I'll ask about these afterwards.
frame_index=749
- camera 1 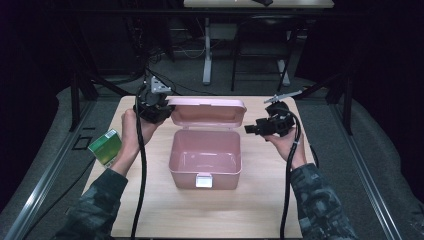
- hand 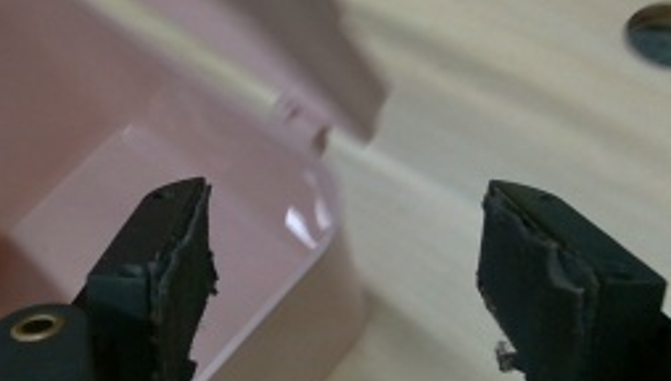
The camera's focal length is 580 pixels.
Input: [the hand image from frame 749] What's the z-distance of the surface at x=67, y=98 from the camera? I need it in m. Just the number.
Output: 0.319
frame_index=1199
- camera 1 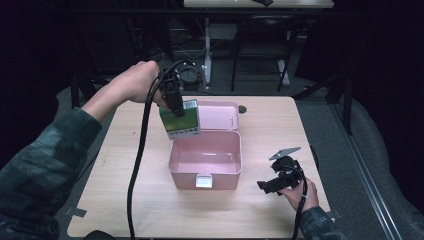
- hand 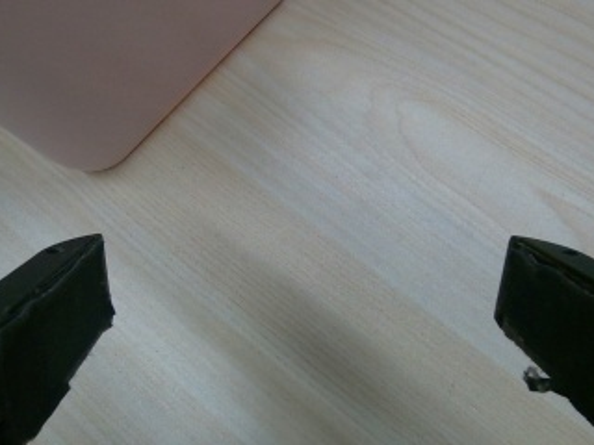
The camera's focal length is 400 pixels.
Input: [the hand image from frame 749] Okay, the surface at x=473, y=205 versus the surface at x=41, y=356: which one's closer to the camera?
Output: surface at x=41, y=356
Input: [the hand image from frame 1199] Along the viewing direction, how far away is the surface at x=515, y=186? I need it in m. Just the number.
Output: 0.172
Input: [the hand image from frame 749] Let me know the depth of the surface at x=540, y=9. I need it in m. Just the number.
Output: 0.356
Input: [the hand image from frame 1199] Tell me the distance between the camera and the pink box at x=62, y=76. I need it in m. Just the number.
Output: 0.119
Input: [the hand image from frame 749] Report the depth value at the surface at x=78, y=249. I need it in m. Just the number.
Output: 0.325
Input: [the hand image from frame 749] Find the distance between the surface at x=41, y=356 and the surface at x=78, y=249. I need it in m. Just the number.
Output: 0.291
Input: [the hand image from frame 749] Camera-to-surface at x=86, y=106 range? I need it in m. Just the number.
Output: 0.331
